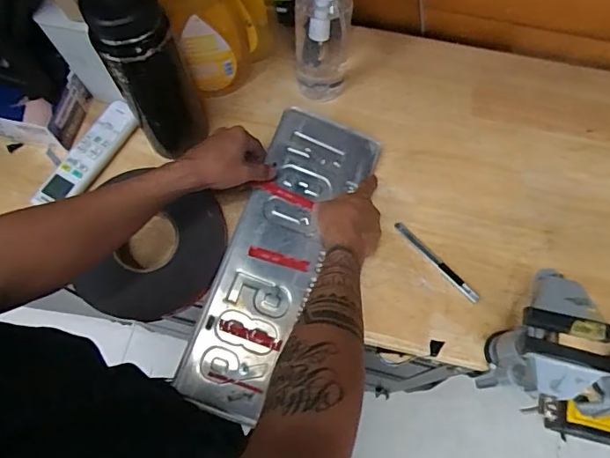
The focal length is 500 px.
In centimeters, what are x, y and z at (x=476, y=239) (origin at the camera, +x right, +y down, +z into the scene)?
(21.8, 1.3, 63.2)

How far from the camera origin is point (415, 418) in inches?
53.12

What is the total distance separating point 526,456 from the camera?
50.56 inches

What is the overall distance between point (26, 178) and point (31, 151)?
40 millimetres

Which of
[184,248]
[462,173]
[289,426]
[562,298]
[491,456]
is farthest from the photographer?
[491,456]

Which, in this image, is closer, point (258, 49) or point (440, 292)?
point (440, 292)

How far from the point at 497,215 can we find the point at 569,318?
222 millimetres

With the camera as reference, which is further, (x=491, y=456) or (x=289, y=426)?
(x=491, y=456)

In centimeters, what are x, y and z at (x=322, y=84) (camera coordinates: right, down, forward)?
(2.4, -20.1, 69.1)

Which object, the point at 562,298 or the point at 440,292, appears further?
the point at 440,292

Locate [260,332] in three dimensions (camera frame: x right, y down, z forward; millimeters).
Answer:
(-52, 121, 582)

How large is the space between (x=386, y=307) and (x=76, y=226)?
0.352 meters

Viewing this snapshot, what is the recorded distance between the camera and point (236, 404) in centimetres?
55.8

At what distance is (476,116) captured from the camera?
0.694 m

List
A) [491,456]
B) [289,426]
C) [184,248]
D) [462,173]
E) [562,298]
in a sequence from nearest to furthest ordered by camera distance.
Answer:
1. [289,426]
2. [562,298]
3. [184,248]
4. [462,173]
5. [491,456]

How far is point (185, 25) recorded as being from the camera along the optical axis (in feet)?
1.849

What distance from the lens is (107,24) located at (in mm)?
441

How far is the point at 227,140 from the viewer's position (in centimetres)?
55.4

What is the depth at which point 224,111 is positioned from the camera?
0.688 meters

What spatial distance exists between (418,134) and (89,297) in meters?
0.467

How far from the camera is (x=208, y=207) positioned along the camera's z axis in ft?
2.014

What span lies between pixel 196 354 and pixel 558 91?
60.6 cm

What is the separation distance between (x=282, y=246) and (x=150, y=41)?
10.67 inches
